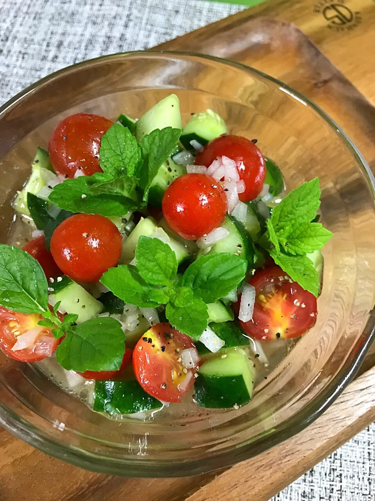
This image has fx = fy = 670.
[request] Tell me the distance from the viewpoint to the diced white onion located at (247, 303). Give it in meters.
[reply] 0.23 m
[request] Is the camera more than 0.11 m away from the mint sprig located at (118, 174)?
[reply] Yes
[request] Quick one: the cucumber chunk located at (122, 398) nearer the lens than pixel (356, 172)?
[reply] Yes
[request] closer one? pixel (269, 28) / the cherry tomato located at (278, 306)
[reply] The cherry tomato located at (278, 306)
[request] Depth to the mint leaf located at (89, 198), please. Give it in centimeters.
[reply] 22 cm
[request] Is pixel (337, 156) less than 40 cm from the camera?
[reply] Yes
